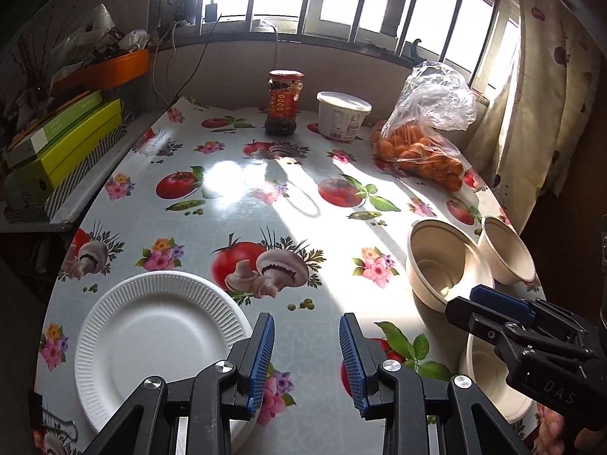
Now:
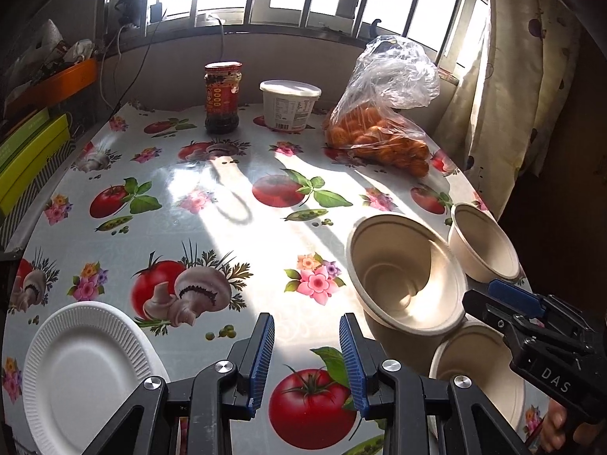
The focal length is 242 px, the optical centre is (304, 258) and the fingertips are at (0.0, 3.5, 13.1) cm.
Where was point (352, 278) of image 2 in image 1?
[413, 266]
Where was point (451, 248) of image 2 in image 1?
[482, 252]
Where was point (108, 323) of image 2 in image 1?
[193, 290]
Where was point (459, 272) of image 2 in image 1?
[488, 272]
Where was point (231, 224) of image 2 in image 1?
[303, 216]
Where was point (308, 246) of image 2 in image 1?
[370, 241]
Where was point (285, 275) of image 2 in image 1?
[352, 262]
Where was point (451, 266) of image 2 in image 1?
[481, 267]
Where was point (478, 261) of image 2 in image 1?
[502, 265]
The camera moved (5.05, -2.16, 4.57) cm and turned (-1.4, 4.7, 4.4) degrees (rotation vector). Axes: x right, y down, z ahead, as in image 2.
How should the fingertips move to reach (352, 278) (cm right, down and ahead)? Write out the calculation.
In image 1: (413, 266)
Lens distortion: too large to triangulate
Depth ≈ 17.7 cm
Right of the camera = (x − centre x) × depth ÷ focal length = (352 − 304) × 17.7 ÷ 242 = 3.5 cm
Down from the camera = (y − centre y) × depth ÷ focal length = (278 − 258) × 17.7 ÷ 242 = 1.5 cm
Offset = (right, down, depth) − fingertips = (3.5, 1.5, 17.7) − (0.0, 3.5, 13.1) = (3.5, -2.0, 4.6) cm
Between the fingers? no
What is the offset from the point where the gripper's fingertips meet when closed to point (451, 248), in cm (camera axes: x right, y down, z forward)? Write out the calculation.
In image 1: (482, 252)
Lens distortion: too large to triangulate
Depth ≈ 27.0 cm
Right of the camera ≈ 18.9 cm
Down from the camera ≈ -1.3 cm
Offset = (right, down, depth) − fingertips = (18.9, -1.3, 27.0) − (0.0, 3.5, 13.1) = (18.9, -4.8, 13.9) cm
Between the fingers? no
